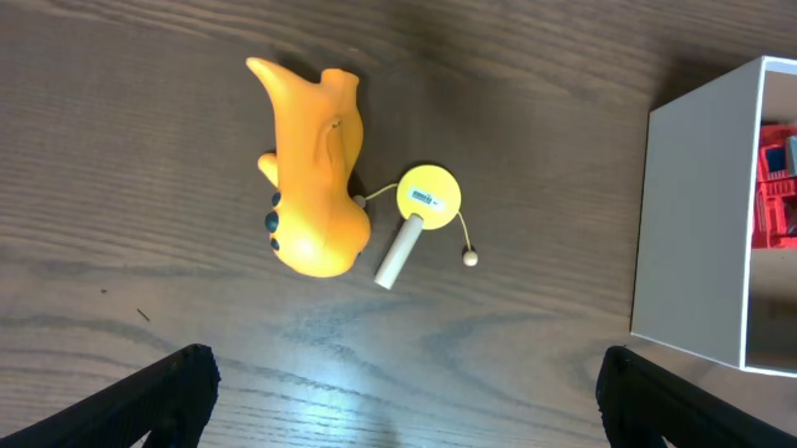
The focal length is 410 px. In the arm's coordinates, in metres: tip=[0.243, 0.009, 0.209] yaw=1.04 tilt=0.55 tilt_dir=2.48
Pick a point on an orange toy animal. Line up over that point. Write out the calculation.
Orange toy animal: pixel (316, 222)
Going straight down, the gripper lands at: (377, 293)
Offset right in the image ~ -0.040 m
Offset up in the image ~ 0.048 m
Image right, in the arm's axes = (cos(yaw), sin(yaw)) = (cos(1.04), sin(1.04)) = (0.506, 0.862)
Image up, in the arm's axes = (-sin(yaw), cos(yaw)) = (-0.862, 0.506)
Move = offset right * image right + offset up * image up = -0.040 * (0.506, 0.862) + 0.048 * (-0.862, 0.506) = (-0.062, -0.010) m
New position = tip + move = (0.243, 0.009) + (-0.062, -0.010) = (0.181, -0.001) m
Length of the move = sqrt((-0.062)**2 + (-0.010)**2) = 0.063 m
Lined up already (within 0.02 m)? 0.063 >= 0.02, so no
